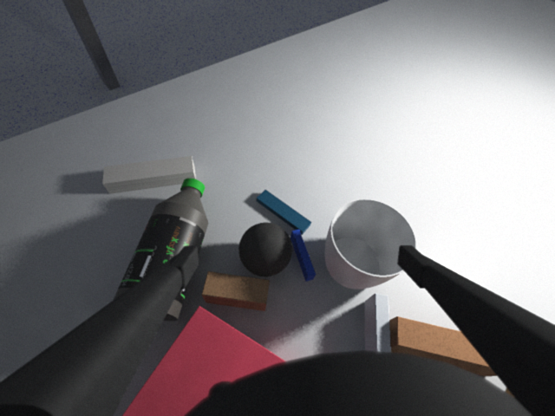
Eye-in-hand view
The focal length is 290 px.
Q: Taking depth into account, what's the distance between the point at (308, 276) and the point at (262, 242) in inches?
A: 3
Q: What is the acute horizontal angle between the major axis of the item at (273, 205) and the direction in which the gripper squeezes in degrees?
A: 39
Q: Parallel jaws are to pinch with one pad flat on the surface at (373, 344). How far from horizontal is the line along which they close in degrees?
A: 2
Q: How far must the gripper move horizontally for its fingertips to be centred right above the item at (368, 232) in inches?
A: 6
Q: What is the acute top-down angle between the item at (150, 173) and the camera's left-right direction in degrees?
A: 13
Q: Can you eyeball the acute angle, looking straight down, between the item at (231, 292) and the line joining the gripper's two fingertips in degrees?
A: 7
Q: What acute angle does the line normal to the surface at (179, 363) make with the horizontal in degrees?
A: 90
